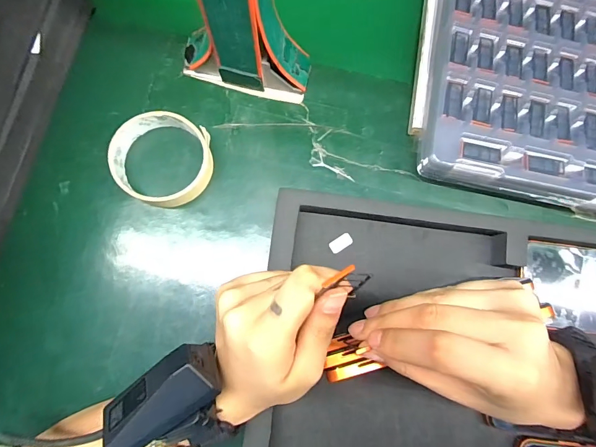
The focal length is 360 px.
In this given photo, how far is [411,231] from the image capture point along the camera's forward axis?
0.330 m

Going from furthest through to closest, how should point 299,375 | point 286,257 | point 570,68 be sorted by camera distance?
1. point 570,68
2. point 286,257
3. point 299,375

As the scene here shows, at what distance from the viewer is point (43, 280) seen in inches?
13.14

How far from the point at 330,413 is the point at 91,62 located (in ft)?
1.282

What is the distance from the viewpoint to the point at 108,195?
1.146 feet

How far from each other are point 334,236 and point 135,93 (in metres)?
0.236

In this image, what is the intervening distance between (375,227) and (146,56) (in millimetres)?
280

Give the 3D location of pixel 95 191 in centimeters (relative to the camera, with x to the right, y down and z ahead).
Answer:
(-18.4, -2.9, 35.0)

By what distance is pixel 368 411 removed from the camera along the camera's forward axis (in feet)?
0.989

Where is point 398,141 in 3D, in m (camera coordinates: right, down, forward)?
(0.103, -0.083, 0.360)

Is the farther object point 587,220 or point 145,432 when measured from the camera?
point 587,220

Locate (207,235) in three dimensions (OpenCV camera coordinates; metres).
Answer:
(-0.081, 0.011, 0.339)

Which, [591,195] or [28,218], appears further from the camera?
[28,218]

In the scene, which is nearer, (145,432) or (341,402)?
(145,432)

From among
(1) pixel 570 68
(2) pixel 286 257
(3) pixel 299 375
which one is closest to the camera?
(3) pixel 299 375

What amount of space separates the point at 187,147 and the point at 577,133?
14.64 inches

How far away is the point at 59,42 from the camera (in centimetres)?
35.0

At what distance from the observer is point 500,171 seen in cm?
30.6

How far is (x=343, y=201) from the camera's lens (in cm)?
31.2

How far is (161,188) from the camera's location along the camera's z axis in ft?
1.134

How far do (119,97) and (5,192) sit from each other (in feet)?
0.412

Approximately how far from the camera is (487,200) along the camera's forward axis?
35.1cm

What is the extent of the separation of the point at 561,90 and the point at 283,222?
294mm
